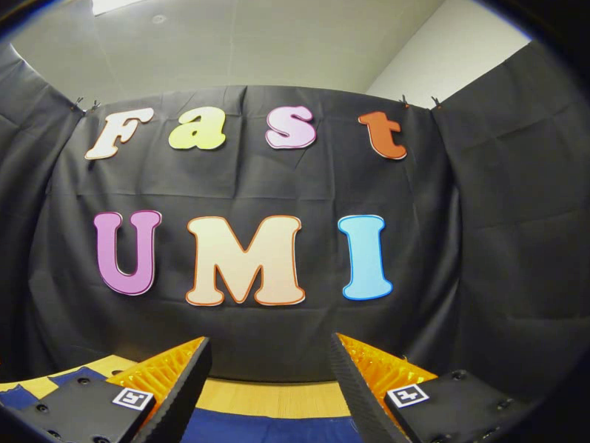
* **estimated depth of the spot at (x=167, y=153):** 682 mm
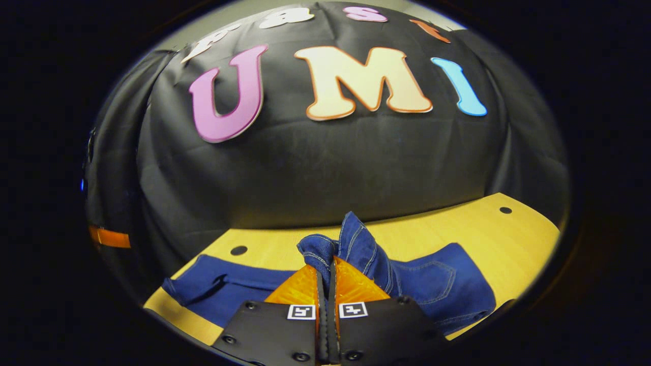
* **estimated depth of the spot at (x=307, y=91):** 440 mm
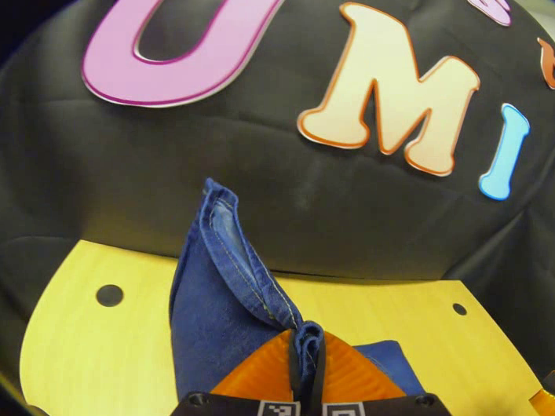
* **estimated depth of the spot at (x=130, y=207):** 367 mm
